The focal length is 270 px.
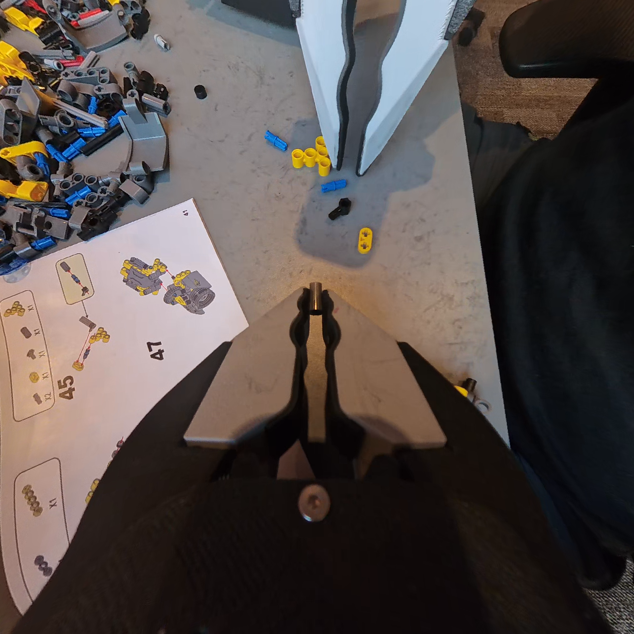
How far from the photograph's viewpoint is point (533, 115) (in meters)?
1.024

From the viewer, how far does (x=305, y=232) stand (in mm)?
164

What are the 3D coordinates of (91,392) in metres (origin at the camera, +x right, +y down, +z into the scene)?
(-0.118, 0.039, 0.139)

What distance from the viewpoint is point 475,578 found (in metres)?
0.041

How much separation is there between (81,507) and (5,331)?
0.344 ft

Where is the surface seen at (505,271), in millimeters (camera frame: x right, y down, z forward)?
(134, -32, 189)

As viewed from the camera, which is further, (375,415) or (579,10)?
(579,10)

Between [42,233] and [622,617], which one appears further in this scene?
[622,617]

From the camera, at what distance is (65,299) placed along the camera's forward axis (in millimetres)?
151

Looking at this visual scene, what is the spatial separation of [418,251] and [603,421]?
13.7 cm

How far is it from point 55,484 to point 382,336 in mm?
163

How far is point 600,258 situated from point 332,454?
0.179 metres

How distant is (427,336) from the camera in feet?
0.493

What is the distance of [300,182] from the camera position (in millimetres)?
172

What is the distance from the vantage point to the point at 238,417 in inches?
2.74

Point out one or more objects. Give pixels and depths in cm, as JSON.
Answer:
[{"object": "yellow connector", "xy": [309, 157], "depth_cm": 17.3}, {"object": "open instruction booklet", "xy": [102, 344], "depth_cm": 14.6}, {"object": "grey table", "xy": [240, 102], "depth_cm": 18.5}]

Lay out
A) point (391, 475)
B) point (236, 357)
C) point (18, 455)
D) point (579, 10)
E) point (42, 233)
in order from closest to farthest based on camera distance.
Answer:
point (391, 475) < point (236, 357) < point (18, 455) < point (42, 233) < point (579, 10)

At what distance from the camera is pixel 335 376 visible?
0.268 feet
